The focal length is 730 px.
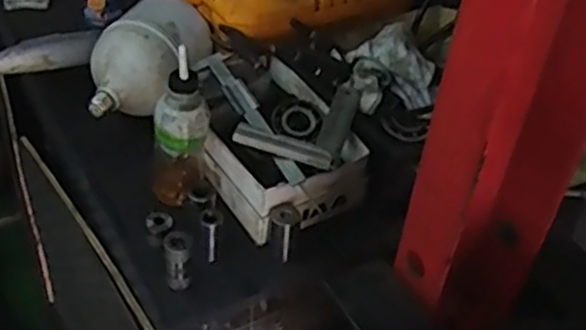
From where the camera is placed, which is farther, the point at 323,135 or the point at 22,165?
the point at 22,165

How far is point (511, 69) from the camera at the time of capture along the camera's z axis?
419 mm

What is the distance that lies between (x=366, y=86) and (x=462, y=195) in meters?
0.38

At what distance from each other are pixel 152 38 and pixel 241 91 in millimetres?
126

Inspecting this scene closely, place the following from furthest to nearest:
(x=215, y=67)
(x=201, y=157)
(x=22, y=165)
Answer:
(x=22, y=165), (x=215, y=67), (x=201, y=157)

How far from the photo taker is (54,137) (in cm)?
94.5

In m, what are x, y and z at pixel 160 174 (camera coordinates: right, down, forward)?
(-0.144, 0.010, 0.775)

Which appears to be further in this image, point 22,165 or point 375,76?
point 22,165

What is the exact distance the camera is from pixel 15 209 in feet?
5.59

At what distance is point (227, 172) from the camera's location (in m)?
0.76

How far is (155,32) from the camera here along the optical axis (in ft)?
2.75

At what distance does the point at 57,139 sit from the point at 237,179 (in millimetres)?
327

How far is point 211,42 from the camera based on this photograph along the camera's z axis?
918 mm

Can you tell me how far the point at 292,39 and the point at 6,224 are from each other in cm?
106.1

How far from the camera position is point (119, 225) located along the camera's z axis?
797mm

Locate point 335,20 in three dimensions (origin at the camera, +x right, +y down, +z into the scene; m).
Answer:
(0.054, -0.192, 0.968)

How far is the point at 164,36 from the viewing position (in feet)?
2.80

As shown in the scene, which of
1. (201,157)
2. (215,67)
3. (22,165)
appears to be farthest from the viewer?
(22,165)

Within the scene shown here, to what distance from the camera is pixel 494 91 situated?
1.396 feet

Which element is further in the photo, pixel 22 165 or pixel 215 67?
pixel 22 165

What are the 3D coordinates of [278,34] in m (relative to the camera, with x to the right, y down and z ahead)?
(-0.020, -0.167, 0.926)

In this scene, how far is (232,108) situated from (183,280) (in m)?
0.21

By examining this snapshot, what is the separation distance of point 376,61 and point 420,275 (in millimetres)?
362
